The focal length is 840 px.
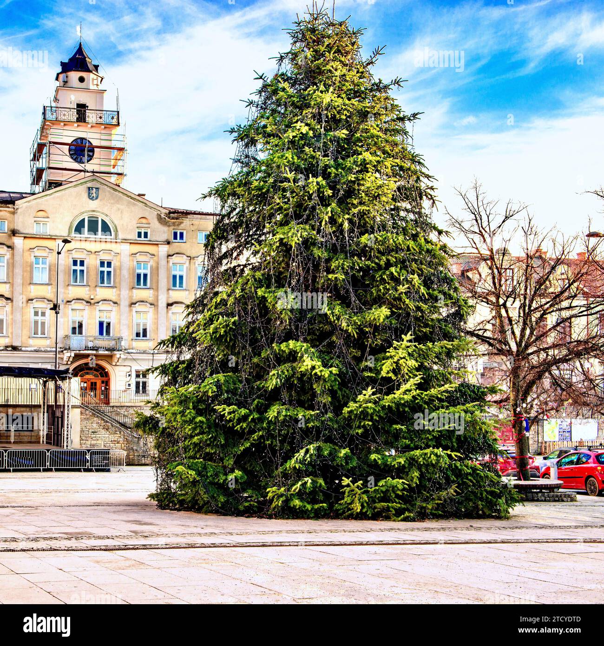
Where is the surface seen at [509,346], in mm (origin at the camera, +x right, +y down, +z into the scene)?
(5617, 646, 22609)

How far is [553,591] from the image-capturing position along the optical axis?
8859 mm

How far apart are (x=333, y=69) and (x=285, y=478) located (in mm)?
8973

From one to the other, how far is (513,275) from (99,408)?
3356 centimetres

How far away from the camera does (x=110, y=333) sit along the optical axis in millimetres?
60719

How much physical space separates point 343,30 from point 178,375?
341 inches

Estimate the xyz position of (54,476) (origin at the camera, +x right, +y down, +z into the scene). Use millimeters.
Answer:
(-9626, 5974, 32562)

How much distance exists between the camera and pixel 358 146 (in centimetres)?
1839

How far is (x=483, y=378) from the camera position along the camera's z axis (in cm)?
3806

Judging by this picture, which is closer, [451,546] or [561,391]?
[451,546]

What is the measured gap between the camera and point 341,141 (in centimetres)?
1836

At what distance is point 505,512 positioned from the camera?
57.4ft

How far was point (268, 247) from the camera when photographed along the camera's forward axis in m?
17.3

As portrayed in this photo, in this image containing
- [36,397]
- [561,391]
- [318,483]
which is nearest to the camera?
[318,483]

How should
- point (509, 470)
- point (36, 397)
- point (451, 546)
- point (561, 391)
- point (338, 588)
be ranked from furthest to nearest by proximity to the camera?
point (36, 397)
point (509, 470)
point (561, 391)
point (451, 546)
point (338, 588)

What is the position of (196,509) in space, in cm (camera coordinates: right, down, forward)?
(-222, 391, 1755)

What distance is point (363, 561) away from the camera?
11.0 meters

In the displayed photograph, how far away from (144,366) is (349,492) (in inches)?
1790

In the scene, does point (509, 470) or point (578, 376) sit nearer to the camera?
point (578, 376)

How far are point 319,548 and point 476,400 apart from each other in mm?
6798

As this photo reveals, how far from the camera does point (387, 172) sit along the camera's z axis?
18.3 metres

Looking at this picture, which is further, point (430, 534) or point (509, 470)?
point (509, 470)

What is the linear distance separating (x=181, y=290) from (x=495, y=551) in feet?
171
